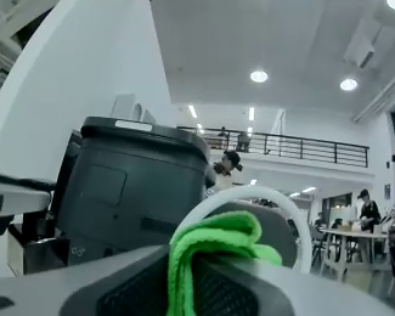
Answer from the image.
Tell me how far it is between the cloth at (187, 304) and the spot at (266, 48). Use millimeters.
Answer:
5246 mm.
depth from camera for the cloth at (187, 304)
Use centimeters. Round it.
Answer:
9 cm.
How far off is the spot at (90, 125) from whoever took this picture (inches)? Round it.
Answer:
22 in.
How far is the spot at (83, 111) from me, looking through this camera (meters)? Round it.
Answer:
0.61 m.
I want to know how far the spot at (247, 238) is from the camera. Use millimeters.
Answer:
90 mm.
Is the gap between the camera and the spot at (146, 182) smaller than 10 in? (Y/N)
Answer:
N.
